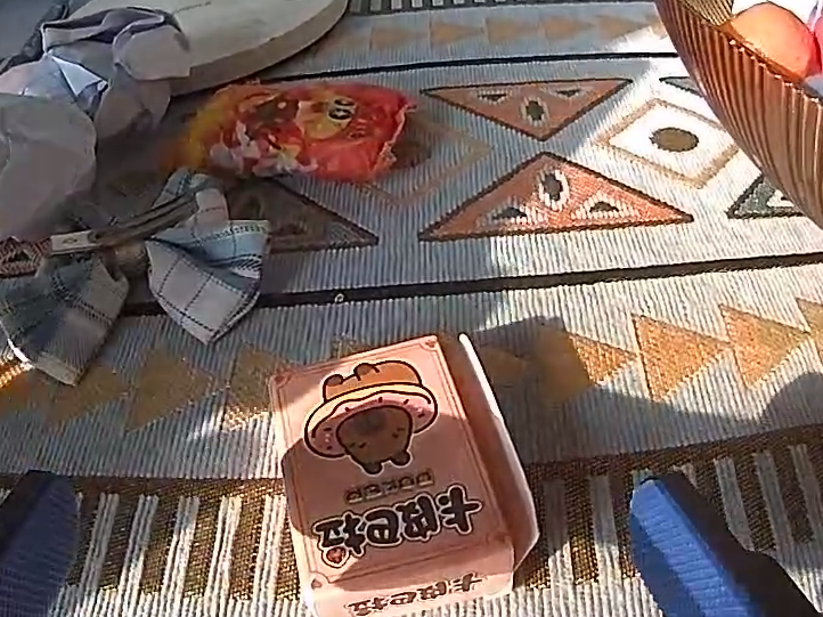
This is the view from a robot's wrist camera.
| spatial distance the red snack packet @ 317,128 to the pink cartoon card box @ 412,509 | 137 mm |
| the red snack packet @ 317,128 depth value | 227 mm |
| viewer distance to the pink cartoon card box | 130 mm |
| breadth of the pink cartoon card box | 47 mm |
